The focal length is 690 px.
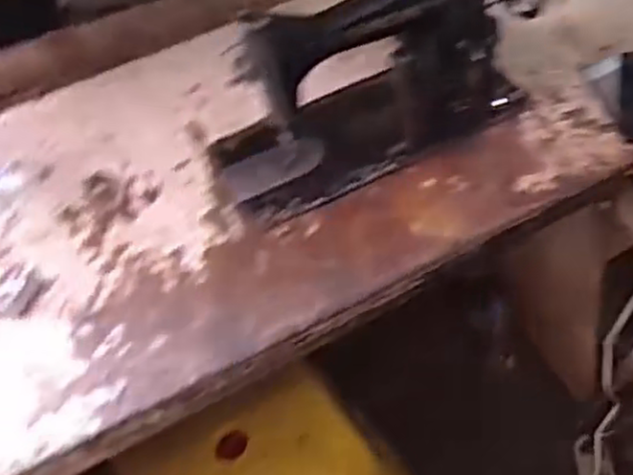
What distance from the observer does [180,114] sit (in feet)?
3.220

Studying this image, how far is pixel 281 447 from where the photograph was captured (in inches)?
34.71

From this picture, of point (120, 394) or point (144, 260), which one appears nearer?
point (120, 394)

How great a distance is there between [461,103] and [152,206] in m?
0.385

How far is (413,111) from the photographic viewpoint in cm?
84.3

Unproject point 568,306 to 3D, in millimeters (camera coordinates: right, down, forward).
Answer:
(409, 114, 1071)

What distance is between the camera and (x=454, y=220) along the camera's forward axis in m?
0.742

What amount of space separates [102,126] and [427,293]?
75.8 centimetres

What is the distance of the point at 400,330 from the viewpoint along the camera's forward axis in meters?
1.496

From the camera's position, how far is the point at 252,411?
91.3 cm

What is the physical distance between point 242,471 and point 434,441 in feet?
2.299

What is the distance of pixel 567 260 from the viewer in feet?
3.266

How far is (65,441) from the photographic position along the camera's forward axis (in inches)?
27.12

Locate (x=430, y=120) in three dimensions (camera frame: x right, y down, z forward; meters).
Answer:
(0.143, -0.145, 0.850)

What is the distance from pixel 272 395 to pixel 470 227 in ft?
1.143

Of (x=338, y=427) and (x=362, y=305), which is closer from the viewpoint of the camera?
(x=362, y=305)

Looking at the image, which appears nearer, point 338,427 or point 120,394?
point 120,394

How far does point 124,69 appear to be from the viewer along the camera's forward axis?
1126 millimetres

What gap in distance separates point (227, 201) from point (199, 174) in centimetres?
6.4

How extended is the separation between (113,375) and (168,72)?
508mm

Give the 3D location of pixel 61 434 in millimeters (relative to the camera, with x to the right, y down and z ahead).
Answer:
(-219, 177, 694)
